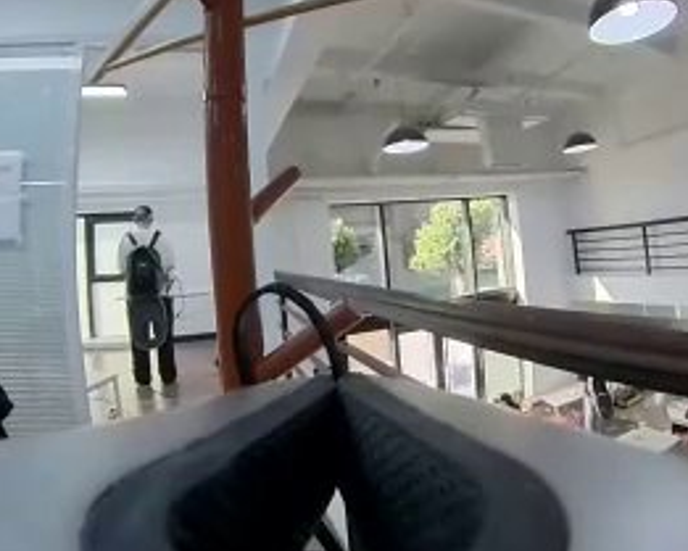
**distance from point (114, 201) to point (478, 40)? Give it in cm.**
432.0 centimeters

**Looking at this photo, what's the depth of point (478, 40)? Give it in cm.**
378.3 centimeters

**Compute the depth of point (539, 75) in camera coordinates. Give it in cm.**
450.4 centimeters

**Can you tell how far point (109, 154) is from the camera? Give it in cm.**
360.4 centimeters

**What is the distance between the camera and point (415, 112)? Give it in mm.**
5139 millimeters

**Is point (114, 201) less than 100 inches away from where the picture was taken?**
No

